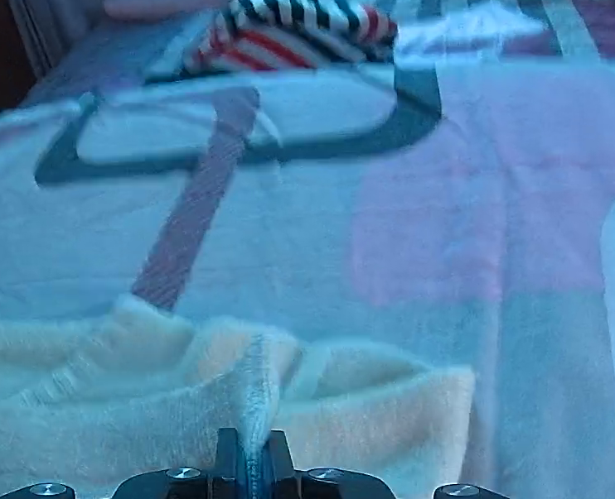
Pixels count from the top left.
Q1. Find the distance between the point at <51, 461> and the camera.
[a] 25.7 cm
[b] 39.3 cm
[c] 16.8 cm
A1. c

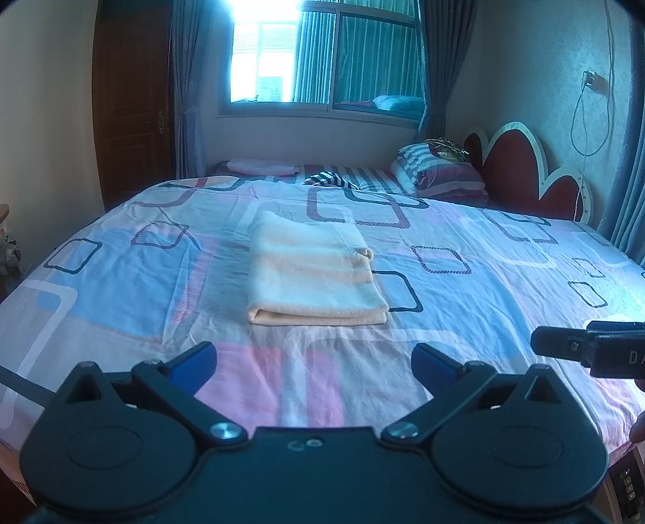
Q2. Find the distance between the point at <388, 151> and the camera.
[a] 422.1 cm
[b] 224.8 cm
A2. b

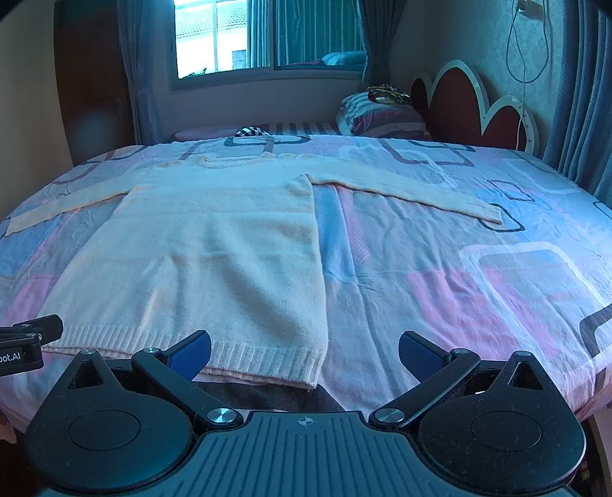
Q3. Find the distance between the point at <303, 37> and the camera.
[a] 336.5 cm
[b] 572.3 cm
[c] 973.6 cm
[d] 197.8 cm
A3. d

